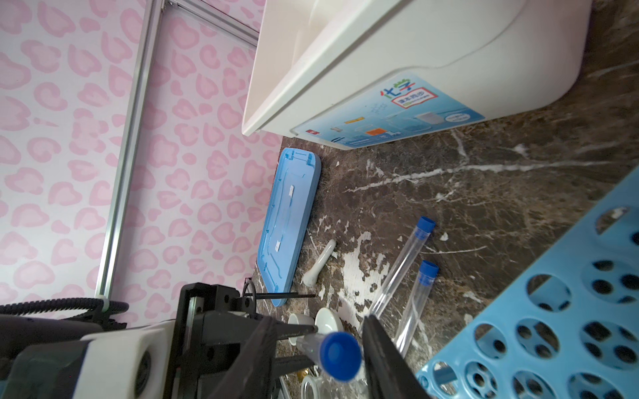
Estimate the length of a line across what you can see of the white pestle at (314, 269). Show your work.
Physical size ≈ 8.9 cm
Edge pixels: (306, 285), (330, 240)
Size in the image = sqrt((330 - 306)^2 + (285 - 240)^2) = 51 px
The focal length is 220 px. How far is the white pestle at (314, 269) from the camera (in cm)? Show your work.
Distance from the camera = focal length * physical size / size in the image = 220 * 8.9 / 51 = 38.4 cm
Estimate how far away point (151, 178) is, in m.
0.641
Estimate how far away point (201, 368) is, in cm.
15.0
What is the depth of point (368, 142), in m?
0.298
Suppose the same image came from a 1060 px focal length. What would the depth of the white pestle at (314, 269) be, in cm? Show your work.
Distance from the camera = focal length * physical size / size in the image = 1060 * 8.9 / 51 = 185.0 cm
